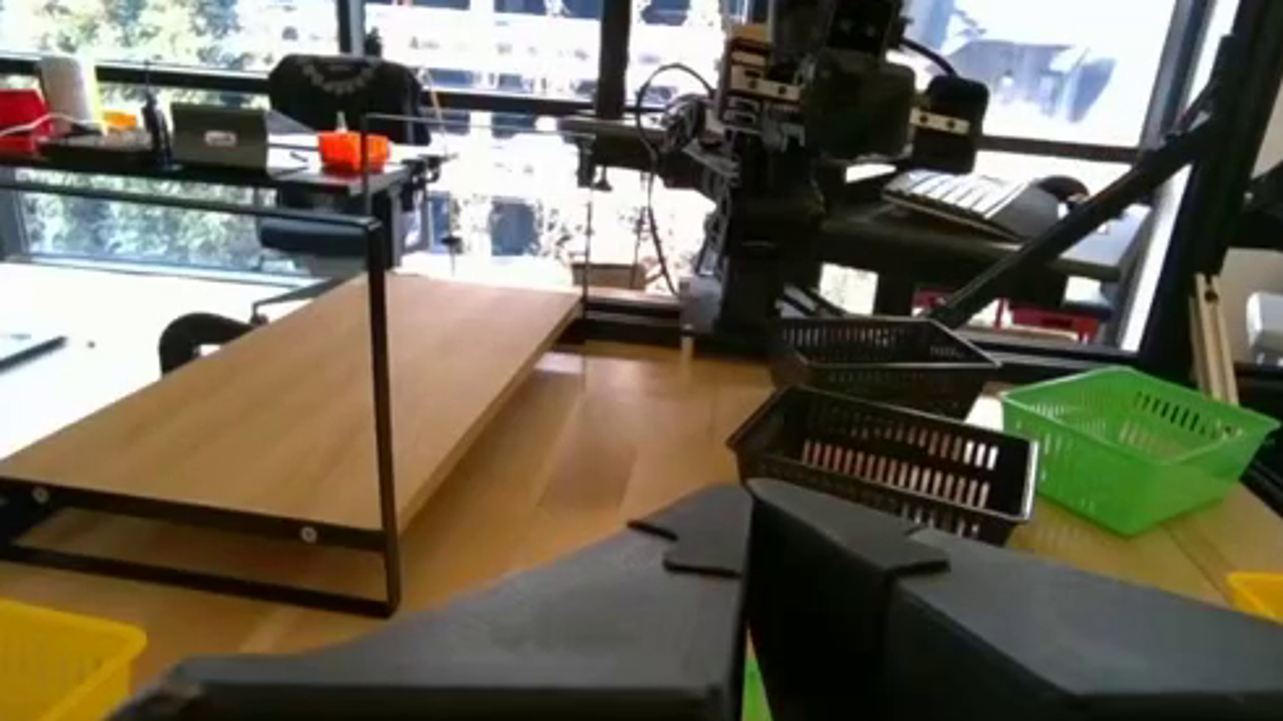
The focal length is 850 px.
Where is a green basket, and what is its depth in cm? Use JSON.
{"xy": [1143, 463], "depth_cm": 49.5}
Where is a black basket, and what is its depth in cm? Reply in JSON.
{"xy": [923, 466], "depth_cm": 54.0}
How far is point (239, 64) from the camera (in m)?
2.810
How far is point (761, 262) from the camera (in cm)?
74.8
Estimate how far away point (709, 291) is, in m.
0.803
